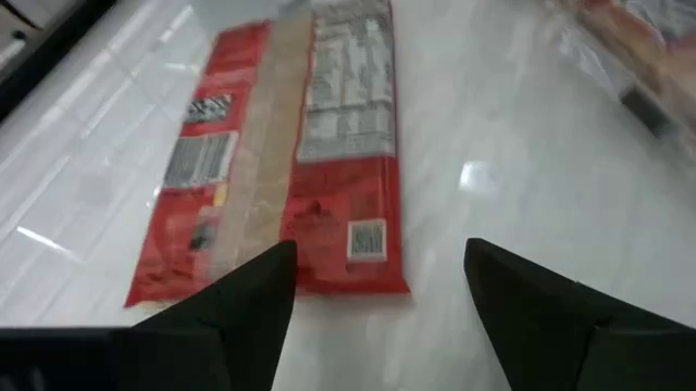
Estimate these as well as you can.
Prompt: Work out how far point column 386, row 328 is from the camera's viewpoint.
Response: 4.3in.

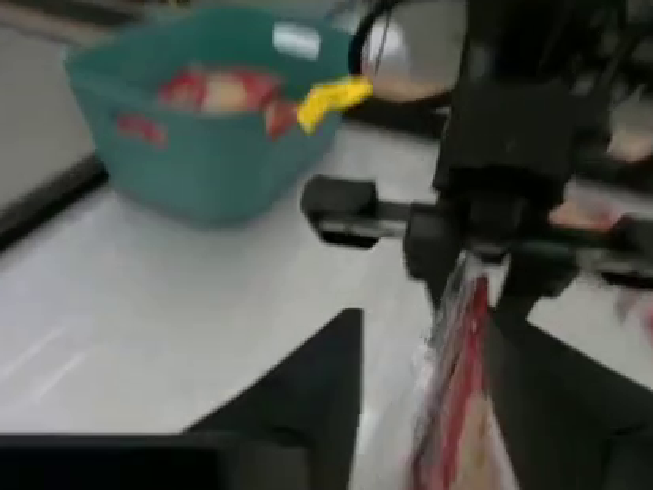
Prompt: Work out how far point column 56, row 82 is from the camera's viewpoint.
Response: 102.8in.

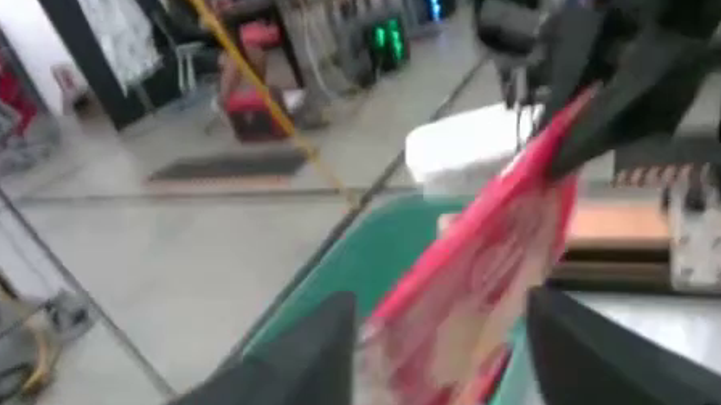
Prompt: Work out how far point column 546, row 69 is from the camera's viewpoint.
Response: 10.0in.

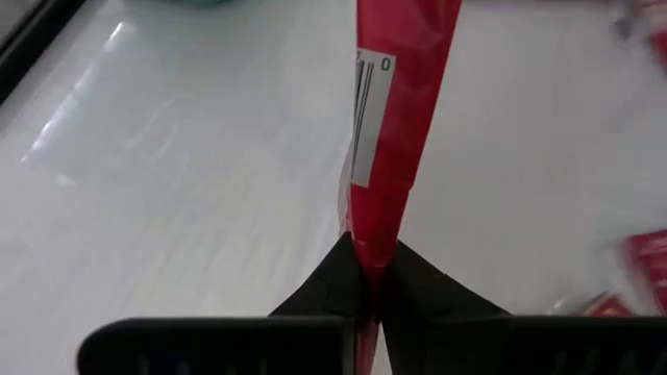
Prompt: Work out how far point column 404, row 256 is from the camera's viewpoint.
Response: 3.3in.

